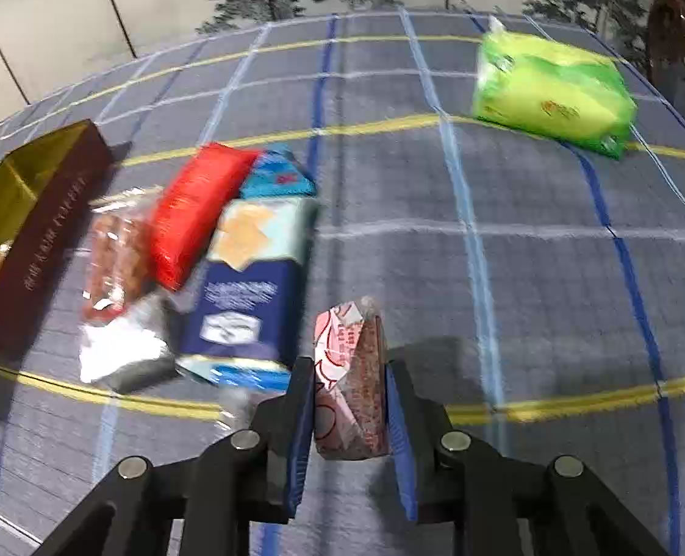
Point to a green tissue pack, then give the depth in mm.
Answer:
(551,92), 226 mm

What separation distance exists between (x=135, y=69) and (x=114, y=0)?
64.6 centimetres

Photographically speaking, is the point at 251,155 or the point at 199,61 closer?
the point at 251,155

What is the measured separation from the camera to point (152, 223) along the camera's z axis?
0.735 ft

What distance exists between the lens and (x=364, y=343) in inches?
4.41

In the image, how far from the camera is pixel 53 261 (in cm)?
24.1

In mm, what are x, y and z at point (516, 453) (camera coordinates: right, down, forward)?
(79, 81, 145)

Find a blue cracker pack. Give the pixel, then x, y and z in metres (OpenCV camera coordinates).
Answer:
(246, 293), at (-0.050, 0.008, 0.190)

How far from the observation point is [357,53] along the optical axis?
0.373 meters

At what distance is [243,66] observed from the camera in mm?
391

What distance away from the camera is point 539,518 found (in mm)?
61

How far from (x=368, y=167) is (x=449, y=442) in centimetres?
21.2

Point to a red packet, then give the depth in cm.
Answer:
(197, 214), 22.4 cm

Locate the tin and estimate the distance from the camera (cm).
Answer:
(45,226), 23.0 cm

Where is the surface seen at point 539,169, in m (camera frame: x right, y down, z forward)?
(0.142, -0.078, 0.236)

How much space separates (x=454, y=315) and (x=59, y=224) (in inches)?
12.15

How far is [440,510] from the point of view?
0.066 meters

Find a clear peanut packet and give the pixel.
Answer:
[115,256]

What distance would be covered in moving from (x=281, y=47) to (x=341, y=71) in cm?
12.5

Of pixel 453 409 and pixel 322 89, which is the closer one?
pixel 453 409

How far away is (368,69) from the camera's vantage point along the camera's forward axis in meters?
0.345

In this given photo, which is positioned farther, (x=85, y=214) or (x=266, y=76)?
(x=266, y=76)

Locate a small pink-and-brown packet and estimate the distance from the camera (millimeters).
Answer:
(350, 397), 109 millimeters
